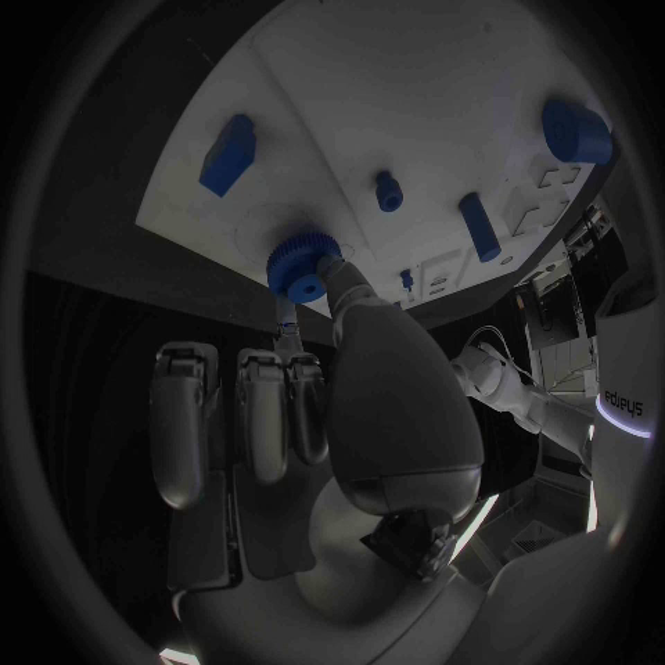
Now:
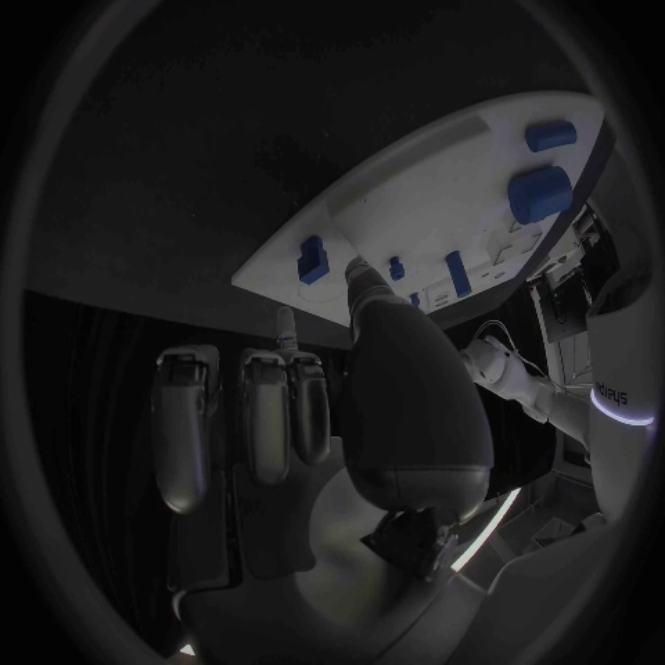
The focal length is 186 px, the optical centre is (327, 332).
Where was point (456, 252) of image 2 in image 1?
[475, 195]
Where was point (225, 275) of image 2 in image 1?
[132, 212]
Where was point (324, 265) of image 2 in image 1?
[247, 150]
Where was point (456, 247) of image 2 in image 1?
[475, 187]
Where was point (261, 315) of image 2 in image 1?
[197, 284]
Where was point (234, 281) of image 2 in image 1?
[141, 220]
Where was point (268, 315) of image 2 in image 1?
[206, 285]
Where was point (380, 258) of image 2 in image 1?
[360, 170]
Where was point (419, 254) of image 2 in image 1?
[424, 180]
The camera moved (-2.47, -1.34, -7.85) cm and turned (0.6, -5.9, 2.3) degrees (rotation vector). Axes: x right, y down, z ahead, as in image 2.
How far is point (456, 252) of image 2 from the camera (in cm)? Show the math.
Same point in image 1: (475, 195)
Lens distortion: too large to triangulate
Depth: about 16.1 cm
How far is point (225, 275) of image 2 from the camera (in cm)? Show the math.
Same point in image 1: (132, 212)
Lens distortion: too large to triangulate
Depth: about 16.5 cm
